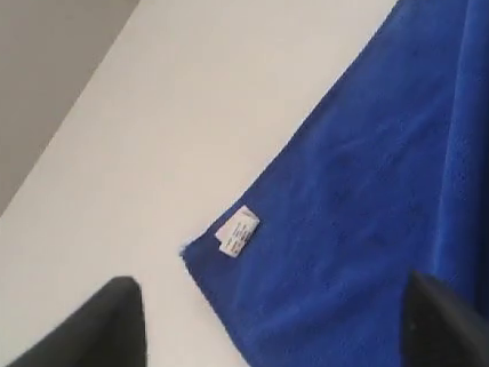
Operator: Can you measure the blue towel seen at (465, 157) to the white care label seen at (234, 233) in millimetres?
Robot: 159 millimetres
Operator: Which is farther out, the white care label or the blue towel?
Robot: The white care label
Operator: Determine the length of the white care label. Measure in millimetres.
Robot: 34 millimetres
